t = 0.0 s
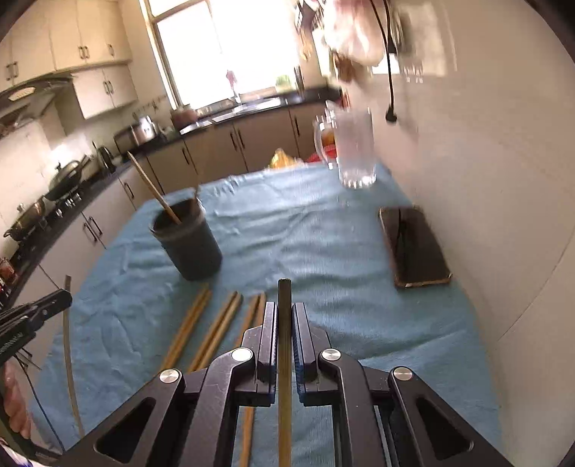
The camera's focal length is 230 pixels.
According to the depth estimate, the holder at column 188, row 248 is 29.7 cm from the camera.
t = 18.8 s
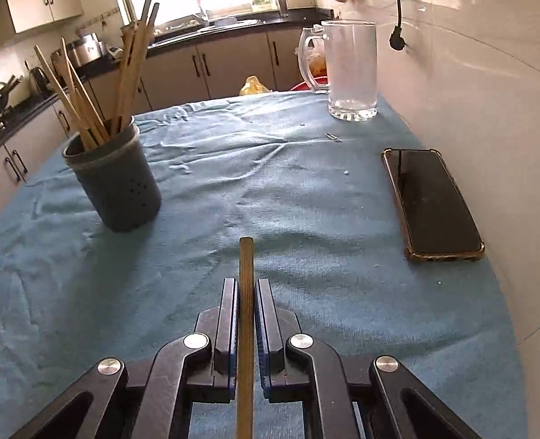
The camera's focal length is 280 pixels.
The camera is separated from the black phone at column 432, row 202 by 23.8 cm.
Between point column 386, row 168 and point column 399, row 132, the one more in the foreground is point column 386, row 168.
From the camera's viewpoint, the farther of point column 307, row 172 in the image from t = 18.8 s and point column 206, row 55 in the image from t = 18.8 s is point column 206, row 55 in the image from t = 18.8 s.
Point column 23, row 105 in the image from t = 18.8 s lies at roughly 109.7 cm from the camera.
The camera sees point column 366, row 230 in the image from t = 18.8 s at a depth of 23.7 cm.
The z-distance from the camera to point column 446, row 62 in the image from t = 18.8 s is 35.3 cm.
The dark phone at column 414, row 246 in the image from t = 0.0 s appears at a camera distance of 28.7 cm.
